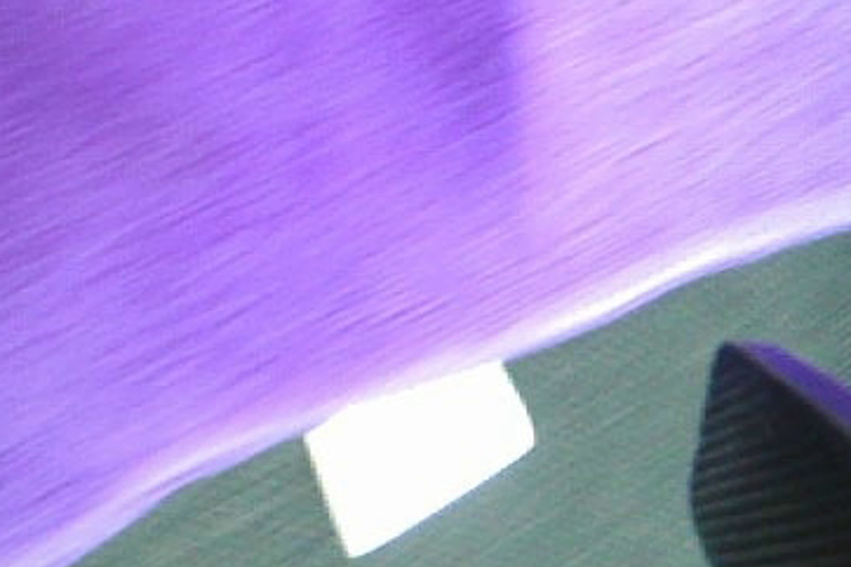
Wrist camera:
Query: Which ways, and how much each, should the gripper shift so its fingertips land on the purple cloth near (280, 15)?
Result: Right by 0.002 m, up by 0.039 m and forward by 0.023 m
